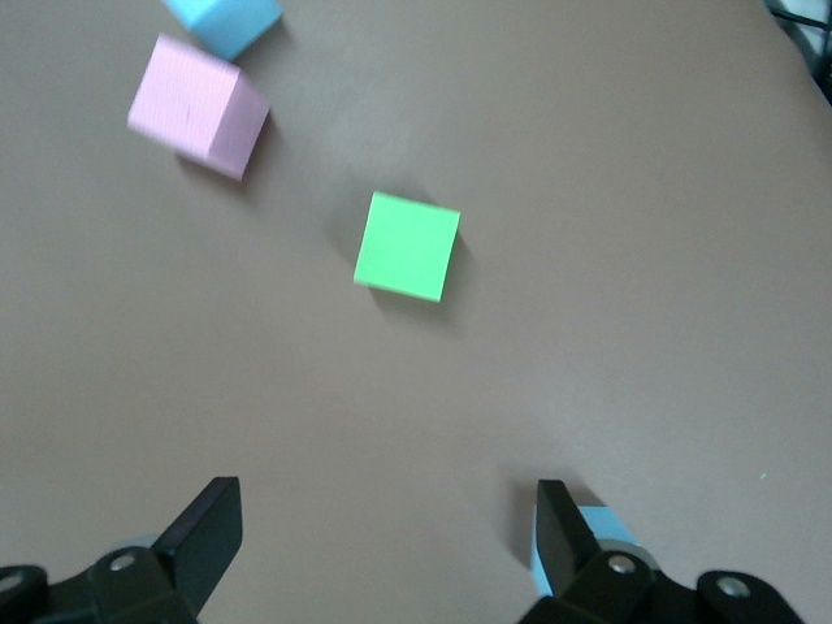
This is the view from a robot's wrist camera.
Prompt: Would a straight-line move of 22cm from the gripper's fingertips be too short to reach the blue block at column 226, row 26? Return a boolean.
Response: True

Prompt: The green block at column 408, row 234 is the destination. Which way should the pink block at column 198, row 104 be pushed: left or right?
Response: right

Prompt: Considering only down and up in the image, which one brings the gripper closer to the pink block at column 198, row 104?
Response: up

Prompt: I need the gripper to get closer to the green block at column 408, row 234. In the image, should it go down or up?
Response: up

